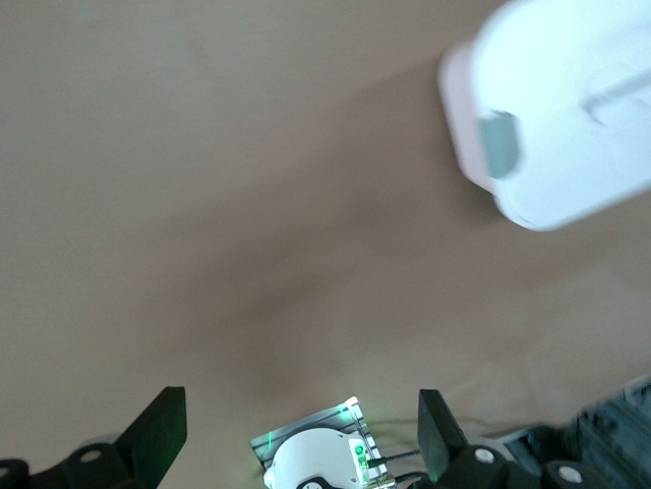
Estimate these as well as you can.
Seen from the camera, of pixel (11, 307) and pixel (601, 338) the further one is pixel (601, 338).
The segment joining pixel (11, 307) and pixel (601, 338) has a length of 969 millimeters.
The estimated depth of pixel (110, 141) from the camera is 459 millimeters.
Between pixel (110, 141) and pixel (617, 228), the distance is 778 millimeters.
